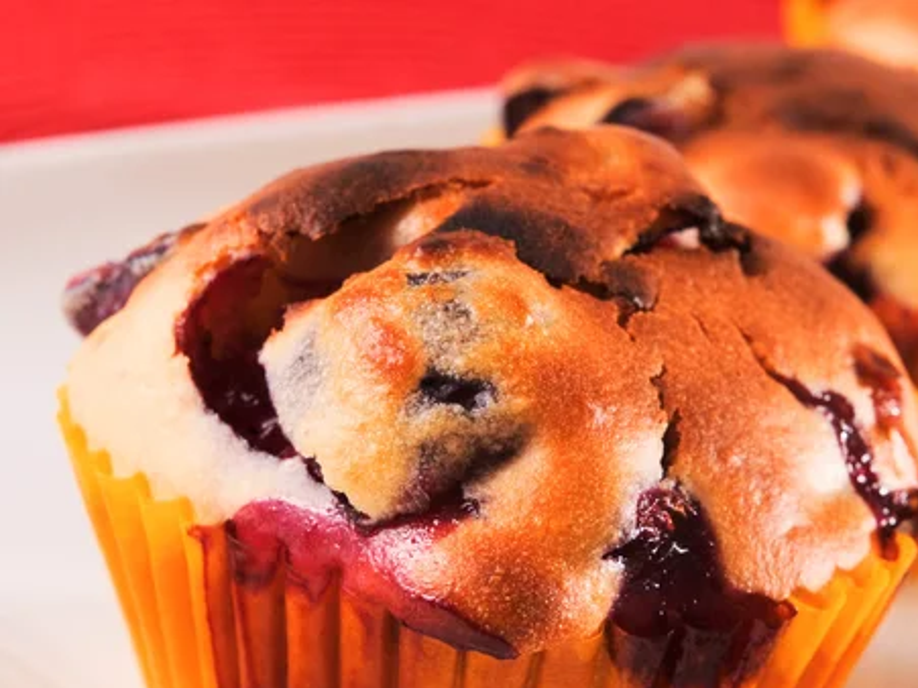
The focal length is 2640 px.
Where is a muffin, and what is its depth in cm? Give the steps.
Position in the image: (495, 507)
Opposite edges: (68, 440), (910, 562)
Apparent size = sqrt((910 - 68)^2 + (562 - 440)^2) = 851 px
Actual size: about 7.0 cm
Depth = focal length * actual size / apparent size = 2640 * 7.0 / 851 = 21.7 cm
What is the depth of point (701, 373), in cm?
21.9
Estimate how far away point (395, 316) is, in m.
0.209
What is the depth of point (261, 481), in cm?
20.9
